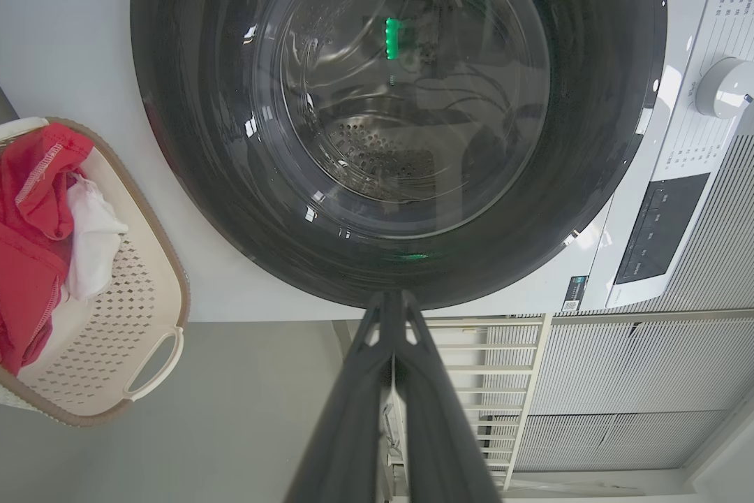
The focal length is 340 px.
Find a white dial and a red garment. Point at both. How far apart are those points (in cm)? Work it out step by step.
White dial: pixel (731, 81), depth: about 32.5 cm
Red garment: pixel (36, 179), depth: about 30.7 cm
Difference across the image: about 69.9 cm
Depth difference = 32.5 - 30.7 = 1.8 cm
Distance = sqrt(difference across the image^2 + depth difference^2) = sqrt(69.9^2 + 1.8^2) = 69.9 cm
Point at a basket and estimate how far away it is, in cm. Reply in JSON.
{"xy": [110, 329], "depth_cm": 46.9}
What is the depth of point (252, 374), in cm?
95.2
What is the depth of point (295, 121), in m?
0.408
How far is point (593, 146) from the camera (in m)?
0.338
